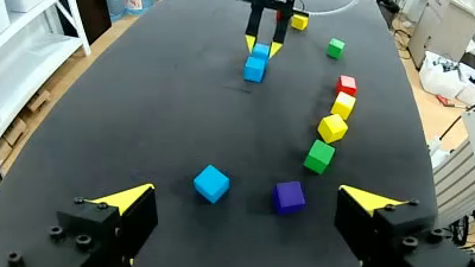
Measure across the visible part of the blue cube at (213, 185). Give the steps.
Actual span ≈ 3.7 cm
Opposite edges: (200, 172), (222, 194)
Apparent span = √((222 - 200)² + (194 - 172)²) = 31 px
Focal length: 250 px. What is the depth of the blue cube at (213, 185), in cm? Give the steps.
Depth = focal length × actual span / apparent span = 250 × 3.7 / 31 = 29.8 cm
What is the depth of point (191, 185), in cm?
30.4
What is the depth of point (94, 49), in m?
1.692
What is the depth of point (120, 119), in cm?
36.3
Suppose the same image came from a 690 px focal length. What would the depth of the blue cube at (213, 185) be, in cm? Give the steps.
Depth = focal length × actual span / apparent span = 690 × 3.7 / 31 = 82.4 cm
